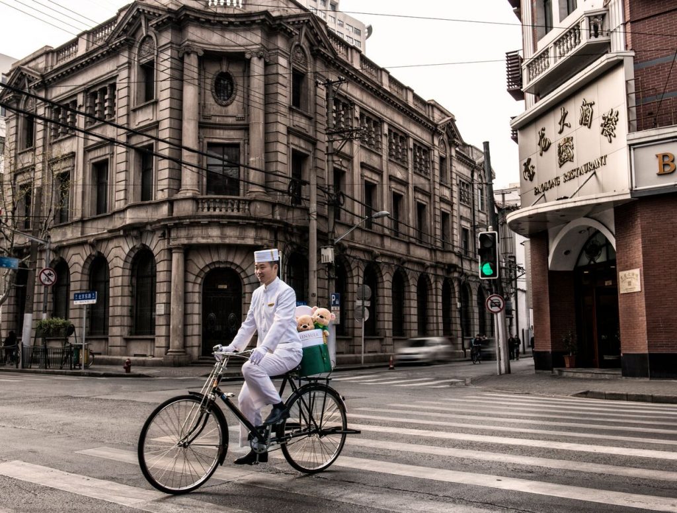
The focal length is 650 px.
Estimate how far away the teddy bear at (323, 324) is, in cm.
614.8
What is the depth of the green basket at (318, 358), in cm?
590.2
